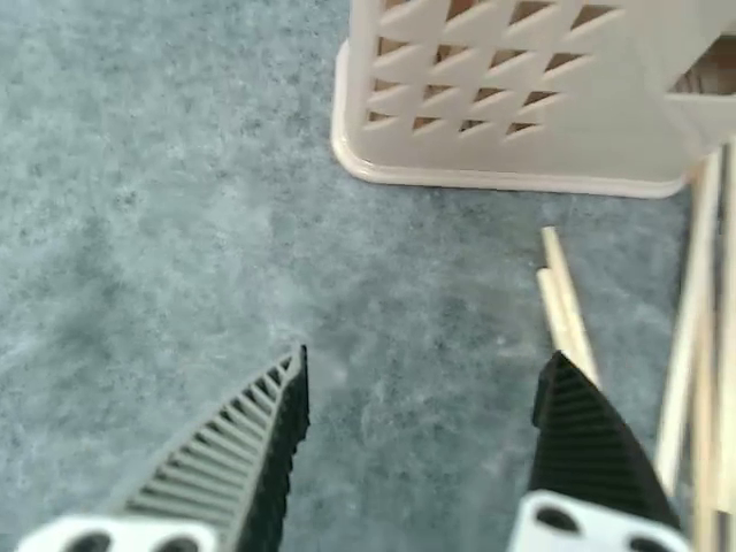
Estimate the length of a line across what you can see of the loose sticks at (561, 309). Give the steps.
True size ≈ 1.3 cm
Edges: (547, 314), (579, 305)
Size in pixels = √((579 - 547)² + (314 - 305)²) = 33 px
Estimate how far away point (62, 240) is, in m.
0.181
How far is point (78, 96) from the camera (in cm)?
20.1
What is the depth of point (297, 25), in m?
0.220
